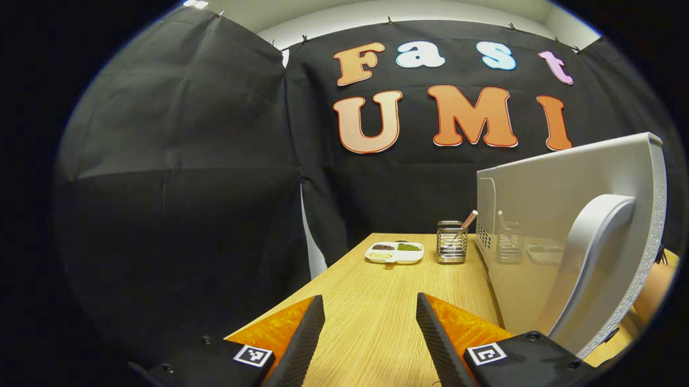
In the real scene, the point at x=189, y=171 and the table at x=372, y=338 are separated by 0.677 m, point to point.
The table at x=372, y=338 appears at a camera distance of 0.220 m.
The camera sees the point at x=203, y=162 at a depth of 0.583 m.
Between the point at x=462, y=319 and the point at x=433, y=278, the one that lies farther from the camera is the point at x=433, y=278.
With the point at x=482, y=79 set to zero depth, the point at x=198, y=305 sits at -0.211 m.
